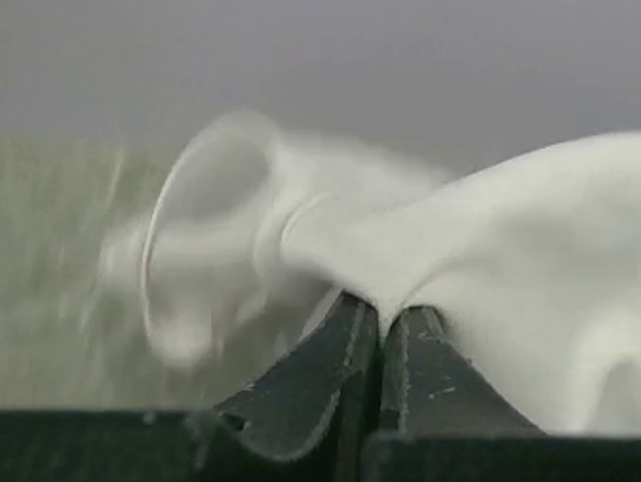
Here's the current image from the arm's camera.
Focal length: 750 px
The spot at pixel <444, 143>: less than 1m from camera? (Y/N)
Y
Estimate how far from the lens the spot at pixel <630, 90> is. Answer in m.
around 0.636m
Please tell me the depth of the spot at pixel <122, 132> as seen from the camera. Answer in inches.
around 24.4in
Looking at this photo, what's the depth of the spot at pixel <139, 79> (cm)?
around 57.2cm
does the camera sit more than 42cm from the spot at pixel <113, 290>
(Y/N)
Y
